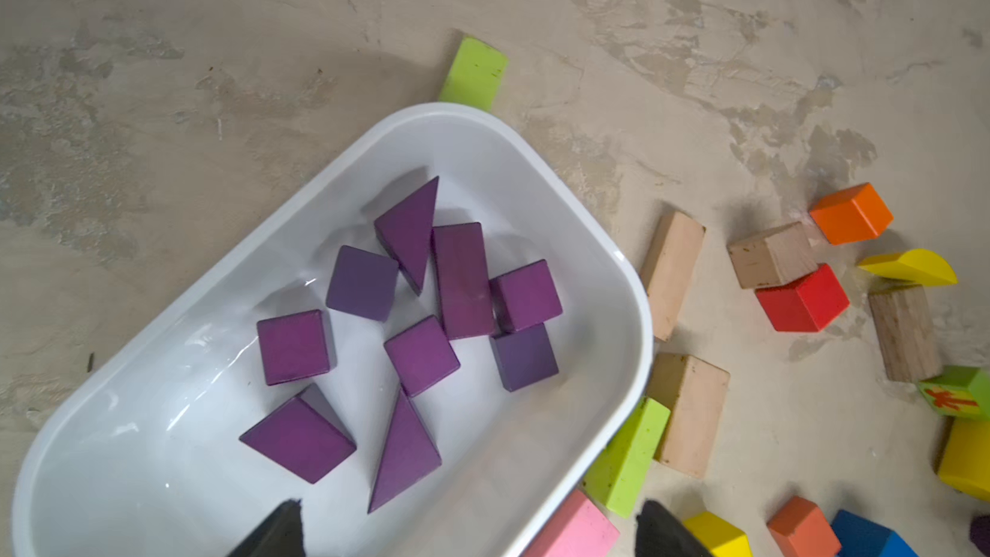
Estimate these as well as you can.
Q1. Does the green block at pixel x=613, y=482 lie left or right of the jaws? Return JSON.
A1. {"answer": "right"}

Q2. fingertips—the purple brick at pixel x=457, y=242 distance? Measure in inches. Return JSON.
A2. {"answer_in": 5.8}

Q3. How far in front of the tool tip does the green block at pixel x=613, y=482 sit along the gripper's pointing direction, ignoring sideways offset? Measure in inches. Return JSON.
A3. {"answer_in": 3.4}

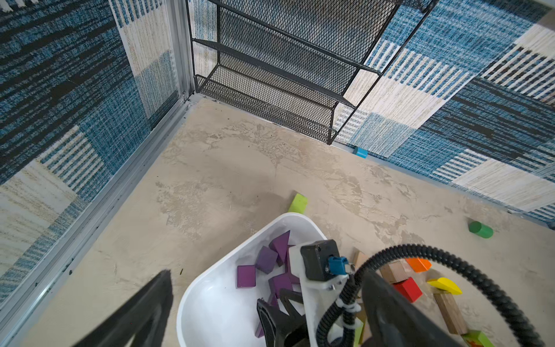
Q4. Does the green block at pixel x=299, y=203 lie left or right of the jaws? Return JSON.
A4. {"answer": "right"}

Q5. fingertips—the purple brick at pixel x=266, y=258 distance? Measure in inches. Return JSON.
A5. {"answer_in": 9.6}

Q6. How far in front of the tool tip does the green block at pixel x=299, y=203 sit along the gripper's pointing direction, ignoring sideways offset? Measure in inches. Return JSON.
A6. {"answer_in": 10.7}

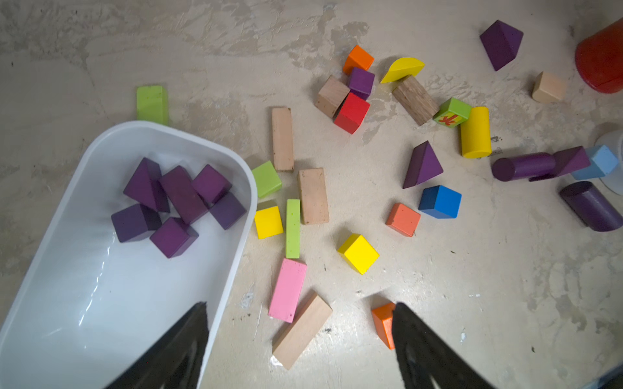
Q7. Does the purple block at pixel x=143, y=189 lie left or right of the jaws? Return JSON.
A7. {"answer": "left"}

Q8. fingertips—the yellow cylinder distance? Measure in inches. Return JSON.
A8. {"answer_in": 12.2}

Q9. How far in front of the tool tip does the orange block at pixel x=403, y=219 sit along the gripper's pointing direction, ignoring sideways offset? Measure in inches. Return JSON.
A9. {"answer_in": 6.1}

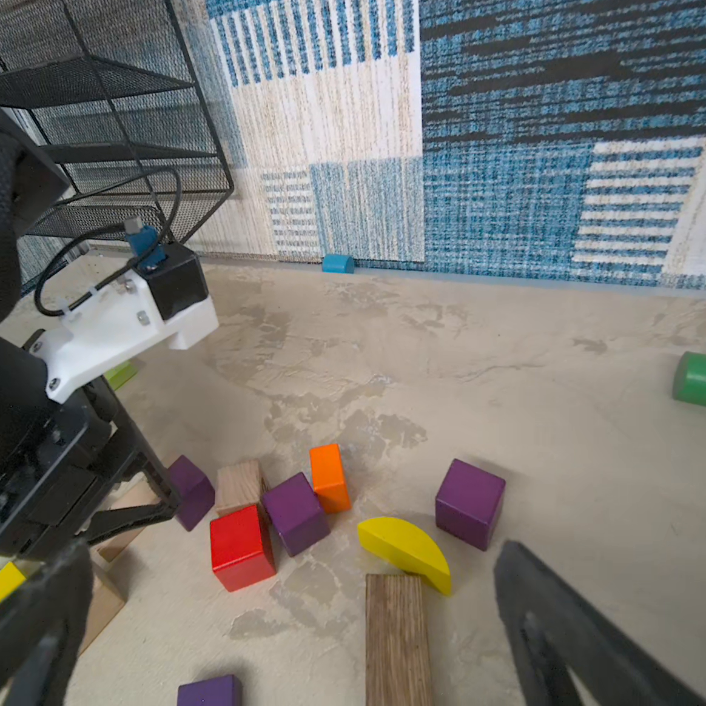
Q10. Does the red block at pixel x=239, y=535 lie left or right of the jaws? Return JSON.
A10. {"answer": "left"}

Q11. fingertips—the small purple brick at pixel x=292, y=504 distance? Measure in inches. Return JSON.
A11. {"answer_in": 6.3}

Q12. How far in front of the tool tip does the cube at pixel x=469, y=495 sit along the gripper's pointing direction, ignoring sideways offset? Measure in inches. Return JSON.
A12. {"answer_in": 4.2}

